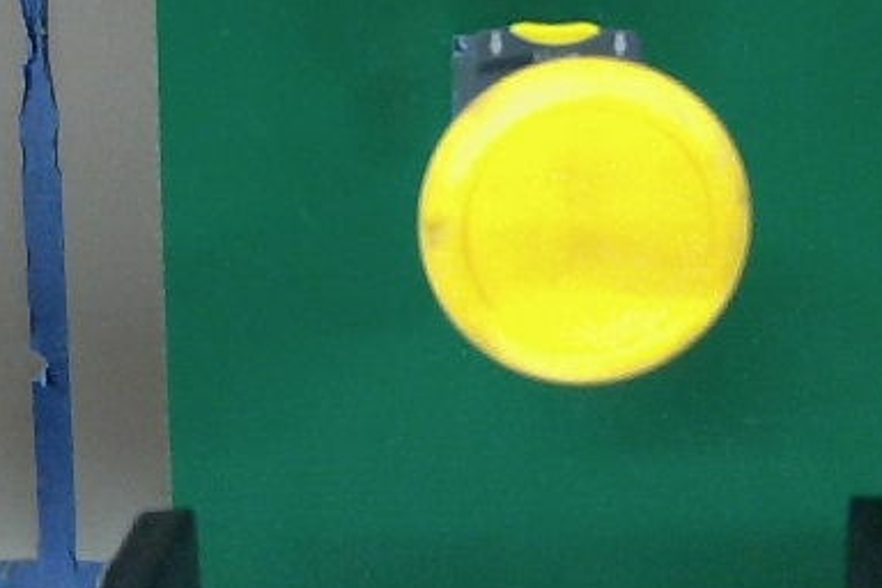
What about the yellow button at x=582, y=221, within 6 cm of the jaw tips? Yes.
